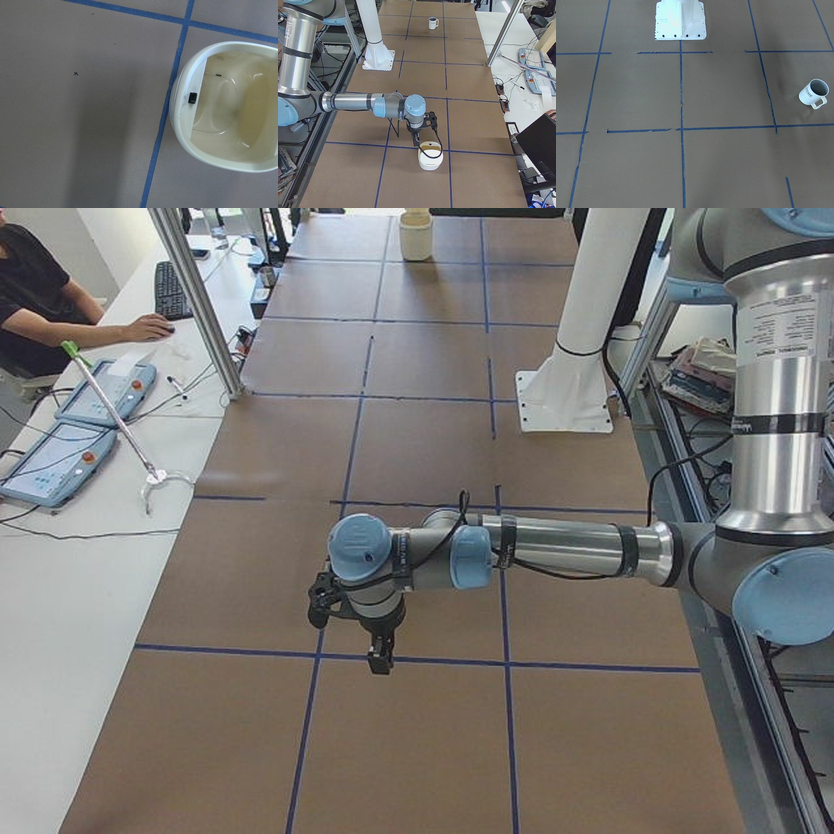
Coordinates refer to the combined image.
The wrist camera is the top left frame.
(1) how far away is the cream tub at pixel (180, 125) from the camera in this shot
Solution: About 20.6 cm
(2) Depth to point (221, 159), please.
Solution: About 21.0 cm
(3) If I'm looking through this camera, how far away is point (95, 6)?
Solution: About 34.5 cm
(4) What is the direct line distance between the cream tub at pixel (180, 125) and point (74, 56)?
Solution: About 23.7 cm
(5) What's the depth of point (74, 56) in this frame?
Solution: About 35.0 cm
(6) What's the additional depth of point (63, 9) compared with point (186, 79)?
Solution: About 14.2 cm
